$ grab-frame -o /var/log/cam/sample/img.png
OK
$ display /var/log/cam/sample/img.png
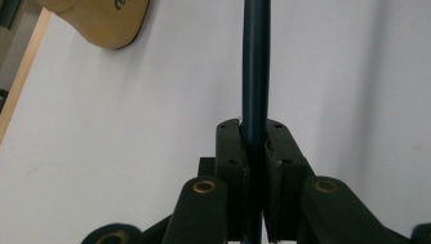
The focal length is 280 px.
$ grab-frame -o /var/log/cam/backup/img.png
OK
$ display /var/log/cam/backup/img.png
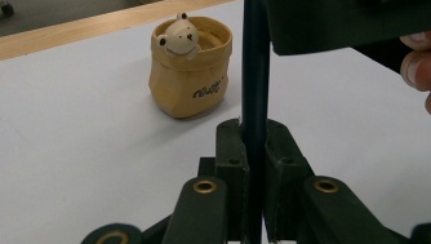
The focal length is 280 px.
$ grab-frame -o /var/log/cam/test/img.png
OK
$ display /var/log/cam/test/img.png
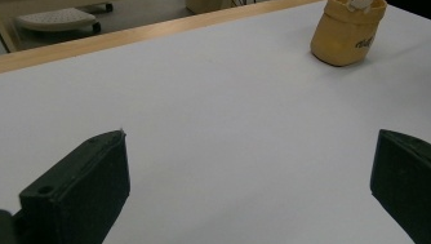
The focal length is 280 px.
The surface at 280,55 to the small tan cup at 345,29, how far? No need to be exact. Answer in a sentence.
Going straight from the surface at 280,55 to the small tan cup at 345,29 covers 9 cm.
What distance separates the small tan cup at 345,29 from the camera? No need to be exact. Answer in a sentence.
Seen from the camera, the small tan cup at 345,29 lies at a depth of 35 cm.
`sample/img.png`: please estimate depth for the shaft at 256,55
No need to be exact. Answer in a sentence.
Measured from the camera, the shaft at 256,55 is 8 cm away.
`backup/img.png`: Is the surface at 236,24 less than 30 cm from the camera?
no
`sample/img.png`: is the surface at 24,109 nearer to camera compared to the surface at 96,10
no
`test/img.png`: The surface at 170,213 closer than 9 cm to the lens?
no
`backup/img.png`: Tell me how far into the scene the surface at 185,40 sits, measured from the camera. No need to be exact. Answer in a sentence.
The distance from the camera to the surface at 185,40 is 22 cm.
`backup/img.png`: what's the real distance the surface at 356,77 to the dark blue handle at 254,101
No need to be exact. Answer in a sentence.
The estimated distance from the dark blue handle at 254,101 to the surface at 356,77 is 35 cm.
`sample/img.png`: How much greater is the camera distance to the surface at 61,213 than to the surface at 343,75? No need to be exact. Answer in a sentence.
The surface at 61,213 is farther from the camera than the surface at 343,75 by 10 cm.
